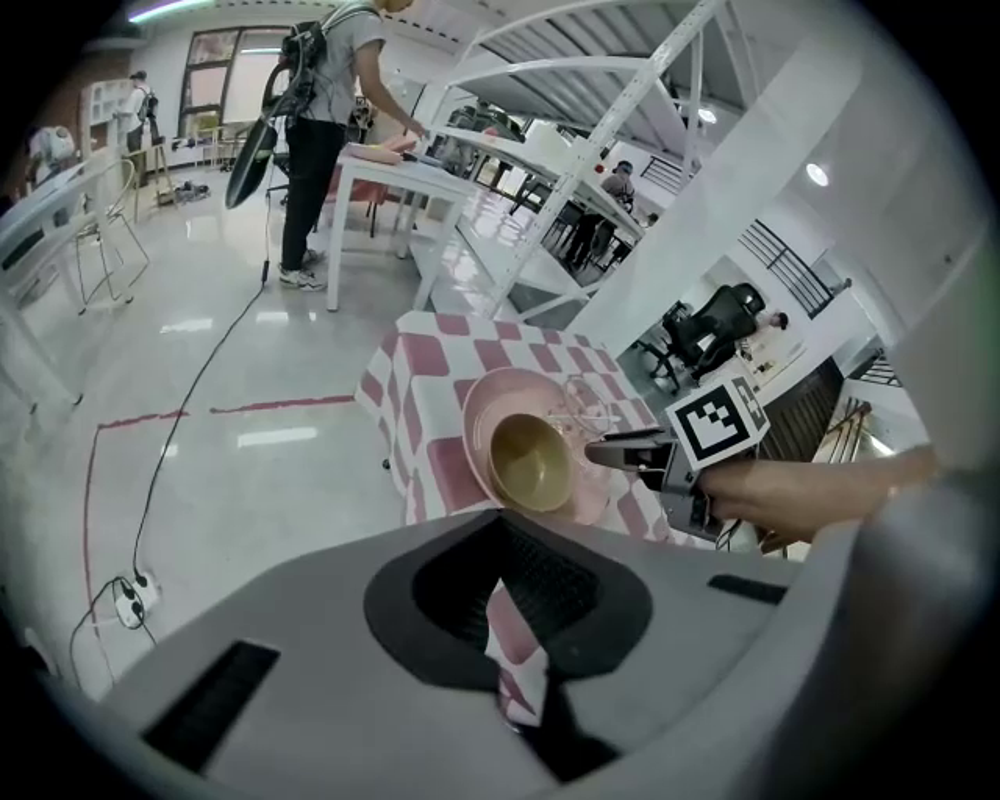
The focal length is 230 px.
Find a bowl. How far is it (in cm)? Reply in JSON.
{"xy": [532, 464], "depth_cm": 29.9}
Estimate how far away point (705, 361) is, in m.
1.64
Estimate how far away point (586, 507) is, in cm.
29.7
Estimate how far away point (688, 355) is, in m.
1.68
